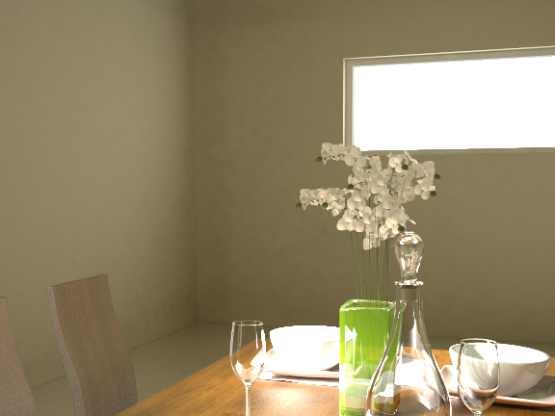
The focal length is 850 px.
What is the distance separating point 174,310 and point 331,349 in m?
5.34

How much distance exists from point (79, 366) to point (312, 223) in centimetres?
526

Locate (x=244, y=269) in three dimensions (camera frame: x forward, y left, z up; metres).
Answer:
(7.80, 0.31, -0.56)

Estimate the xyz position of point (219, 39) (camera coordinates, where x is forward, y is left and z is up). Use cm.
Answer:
(781, 53, 152)

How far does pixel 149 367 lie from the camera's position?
6.01 m

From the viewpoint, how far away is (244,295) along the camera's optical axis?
25.6ft

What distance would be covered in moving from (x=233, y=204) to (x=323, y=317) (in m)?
1.31

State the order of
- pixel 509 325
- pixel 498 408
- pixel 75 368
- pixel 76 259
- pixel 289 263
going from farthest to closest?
1. pixel 289 263
2. pixel 509 325
3. pixel 76 259
4. pixel 75 368
5. pixel 498 408

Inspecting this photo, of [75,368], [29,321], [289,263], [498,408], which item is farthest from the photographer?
[289,263]

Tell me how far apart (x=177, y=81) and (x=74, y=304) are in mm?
5163

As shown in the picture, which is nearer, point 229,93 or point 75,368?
point 75,368

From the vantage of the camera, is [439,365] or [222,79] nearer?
[439,365]

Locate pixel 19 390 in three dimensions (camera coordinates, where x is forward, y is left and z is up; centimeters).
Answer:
(213, 66, -47)

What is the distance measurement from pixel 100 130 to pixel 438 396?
500 cm

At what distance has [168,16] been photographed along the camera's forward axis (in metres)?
7.28

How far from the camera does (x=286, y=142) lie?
25.1 ft

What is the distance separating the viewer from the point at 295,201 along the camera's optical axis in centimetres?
764

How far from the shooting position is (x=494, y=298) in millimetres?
7149

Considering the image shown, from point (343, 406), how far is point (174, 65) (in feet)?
19.3

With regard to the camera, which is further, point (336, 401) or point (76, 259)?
point (76, 259)

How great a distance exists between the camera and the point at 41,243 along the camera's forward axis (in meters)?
5.44

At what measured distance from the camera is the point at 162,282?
7.18 m

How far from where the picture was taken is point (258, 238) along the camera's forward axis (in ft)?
25.4
